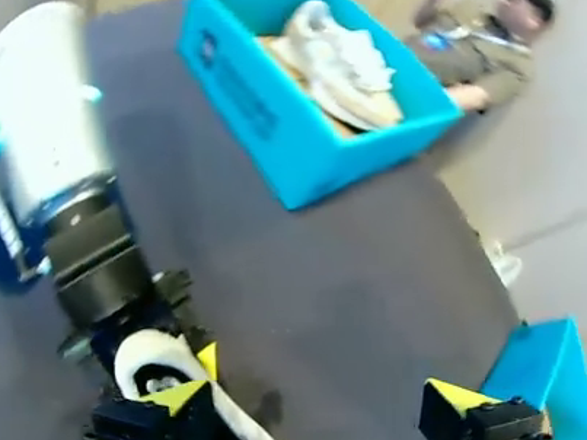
How far apart are the spot at (242, 401) and the spot at (297, 401) in real space, point to point? Reply in plain English.

The spot at (242, 401) and the spot at (297, 401) sit about 6.4 centimetres from each other.

How far apart are the spot at (255, 230) and the spot at (75, 404) in real space, point to point? Reply in plain English.

The spot at (255, 230) and the spot at (75, 404) sit about 29.2 centimetres from each other.

How far apart are the spot at (277, 112) and the spot at (462, 228) in real space, point to point? Reply in plain English.

The spot at (277, 112) and the spot at (462, 228) sit about 40.8 centimetres from each other.

